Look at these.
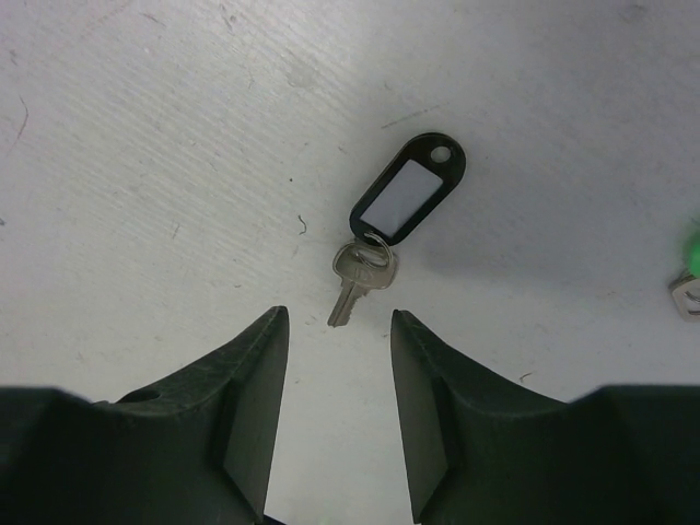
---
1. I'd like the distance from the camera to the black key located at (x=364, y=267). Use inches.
about 6.8in
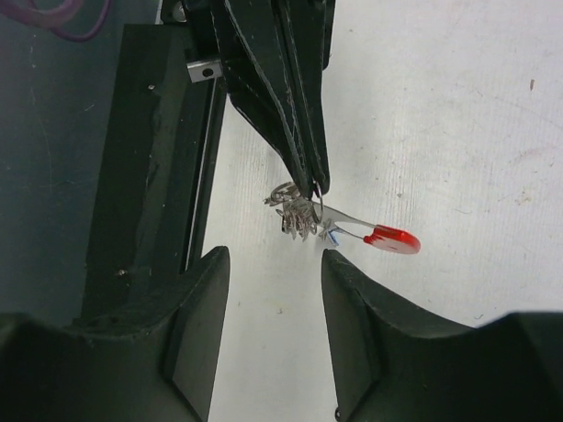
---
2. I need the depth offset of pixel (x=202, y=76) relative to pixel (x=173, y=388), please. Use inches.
about 4.9in
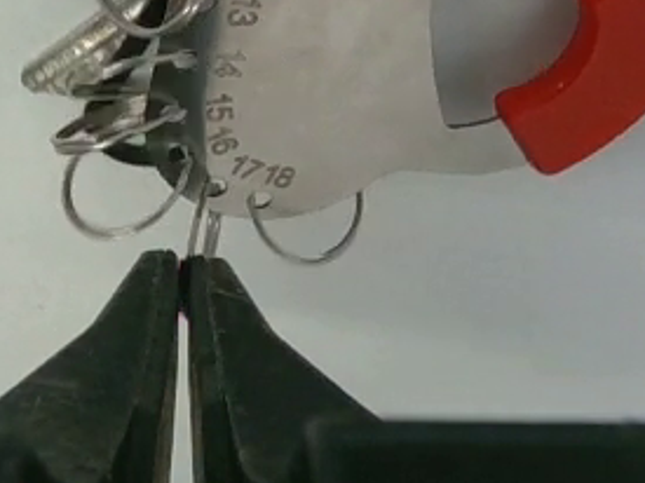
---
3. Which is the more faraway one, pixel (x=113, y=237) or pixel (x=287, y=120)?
pixel (x=113, y=237)
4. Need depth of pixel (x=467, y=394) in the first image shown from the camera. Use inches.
about 2.8in
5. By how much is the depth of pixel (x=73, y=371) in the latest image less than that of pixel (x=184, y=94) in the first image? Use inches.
2.0in
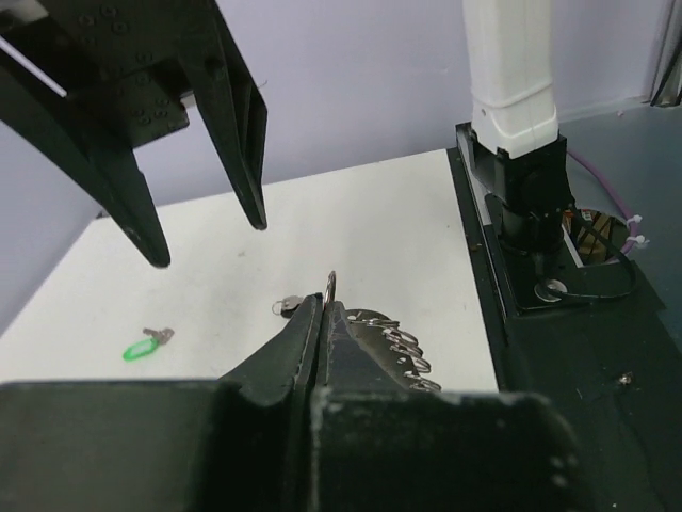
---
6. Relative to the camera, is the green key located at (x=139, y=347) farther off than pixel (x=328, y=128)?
no
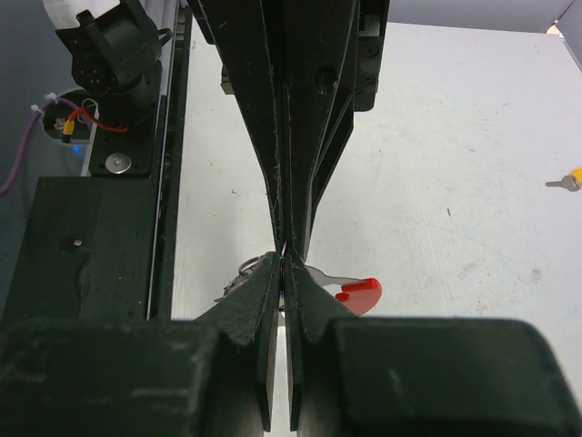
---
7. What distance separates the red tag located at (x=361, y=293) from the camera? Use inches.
about 7.8in
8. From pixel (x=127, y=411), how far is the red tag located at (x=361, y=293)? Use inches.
about 7.0in
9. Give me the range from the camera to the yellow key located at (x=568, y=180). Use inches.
about 20.6in
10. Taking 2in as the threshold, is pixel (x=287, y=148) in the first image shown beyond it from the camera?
yes
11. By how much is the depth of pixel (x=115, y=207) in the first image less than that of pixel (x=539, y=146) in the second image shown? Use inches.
7.9in
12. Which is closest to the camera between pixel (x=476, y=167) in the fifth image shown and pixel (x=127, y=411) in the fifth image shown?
pixel (x=127, y=411) in the fifth image shown
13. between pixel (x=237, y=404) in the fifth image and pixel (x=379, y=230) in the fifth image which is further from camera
pixel (x=379, y=230) in the fifth image
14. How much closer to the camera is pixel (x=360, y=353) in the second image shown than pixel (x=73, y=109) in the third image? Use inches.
3.1in
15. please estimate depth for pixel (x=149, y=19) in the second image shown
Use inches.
about 19.1in
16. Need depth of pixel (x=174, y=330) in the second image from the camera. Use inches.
about 2.9in
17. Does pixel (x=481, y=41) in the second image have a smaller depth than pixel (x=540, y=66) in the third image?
no
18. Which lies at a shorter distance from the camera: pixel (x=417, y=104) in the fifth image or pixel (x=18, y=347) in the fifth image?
pixel (x=18, y=347) in the fifth image
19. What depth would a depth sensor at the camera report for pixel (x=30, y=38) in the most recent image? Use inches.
about 20.2in
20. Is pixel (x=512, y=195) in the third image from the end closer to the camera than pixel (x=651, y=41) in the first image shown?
no
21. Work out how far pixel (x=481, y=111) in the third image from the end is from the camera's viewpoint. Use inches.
about 6.5in
